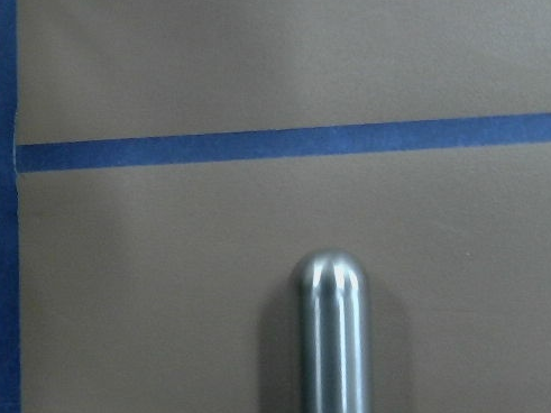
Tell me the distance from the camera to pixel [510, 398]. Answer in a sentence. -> Relative to the camera, pixel [510, 398] sits at a depth of 16.7 centimeters.
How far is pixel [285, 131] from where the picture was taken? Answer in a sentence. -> The image puts pixel [285, 131] at a depth of 17.8 centimeters.
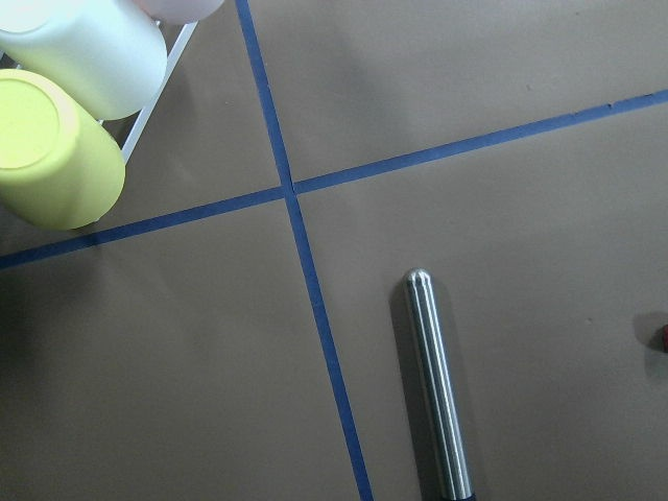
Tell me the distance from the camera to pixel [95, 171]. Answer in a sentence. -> Relative to the camera, pixel [95, 171] sits at a depth of 26.5 centimeters.
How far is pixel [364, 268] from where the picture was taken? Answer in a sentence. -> The image puts pixel [364, 268] at a depth of 38.3 centimeters.
